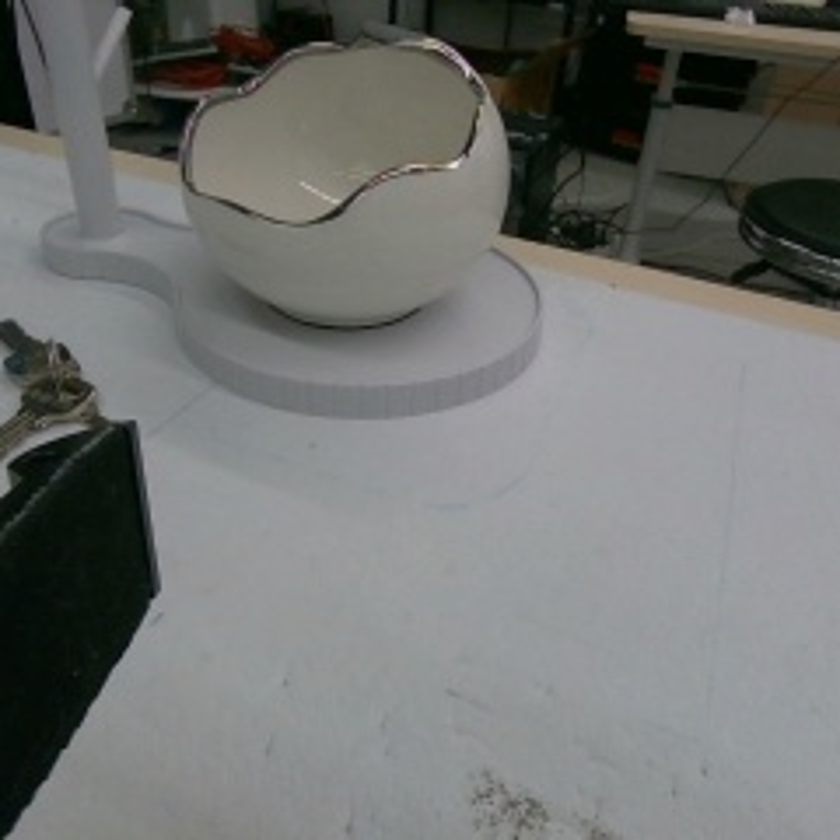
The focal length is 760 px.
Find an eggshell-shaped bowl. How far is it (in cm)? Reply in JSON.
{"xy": [344, 155], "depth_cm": 35.6}
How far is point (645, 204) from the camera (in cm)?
177.6
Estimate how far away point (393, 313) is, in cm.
30.8
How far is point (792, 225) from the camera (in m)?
1.030
